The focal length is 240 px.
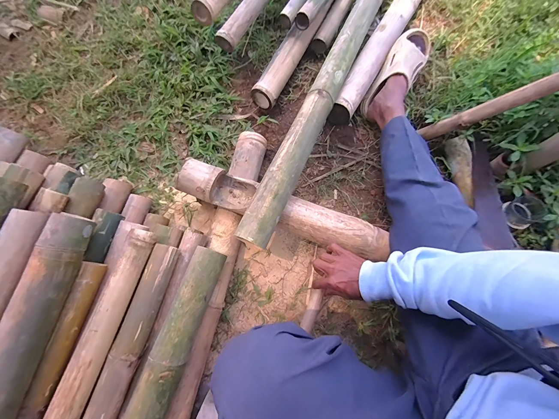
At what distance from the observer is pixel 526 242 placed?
2.137 ft

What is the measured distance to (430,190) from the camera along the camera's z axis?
54.6 cm

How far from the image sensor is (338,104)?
0.668 meters

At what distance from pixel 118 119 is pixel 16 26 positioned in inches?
22.70

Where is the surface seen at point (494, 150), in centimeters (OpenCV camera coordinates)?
(61.5, -17.0, 69.6)

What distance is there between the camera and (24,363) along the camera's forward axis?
0.388 metres

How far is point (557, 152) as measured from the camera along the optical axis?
2.027 ft

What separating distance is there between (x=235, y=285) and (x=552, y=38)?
118.5 centimetres

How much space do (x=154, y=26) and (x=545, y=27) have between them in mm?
1289

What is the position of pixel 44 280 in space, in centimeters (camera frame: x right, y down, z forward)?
(-38.5, 11.6, 40.0)

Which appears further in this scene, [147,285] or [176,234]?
[176,234]

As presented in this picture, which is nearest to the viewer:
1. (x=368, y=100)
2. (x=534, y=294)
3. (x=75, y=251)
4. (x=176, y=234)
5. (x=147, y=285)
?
(x=534, y=294)

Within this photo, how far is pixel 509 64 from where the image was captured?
2.266ft

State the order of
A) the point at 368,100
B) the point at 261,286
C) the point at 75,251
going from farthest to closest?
the point at 368,100, the point at 261,286, the point at 75,251

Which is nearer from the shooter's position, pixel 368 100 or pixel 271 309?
pixel 271 309

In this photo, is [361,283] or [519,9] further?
[519,9]

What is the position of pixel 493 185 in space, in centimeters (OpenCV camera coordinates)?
(59.7, -6.6, 68.0)

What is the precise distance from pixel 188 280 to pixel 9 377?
283mm

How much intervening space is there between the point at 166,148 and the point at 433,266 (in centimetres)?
78.0

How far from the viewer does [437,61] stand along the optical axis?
779 millimetres

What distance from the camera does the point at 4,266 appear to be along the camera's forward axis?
0.409m

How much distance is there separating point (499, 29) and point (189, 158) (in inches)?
40.81

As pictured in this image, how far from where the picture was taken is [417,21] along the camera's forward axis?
2.758 feet
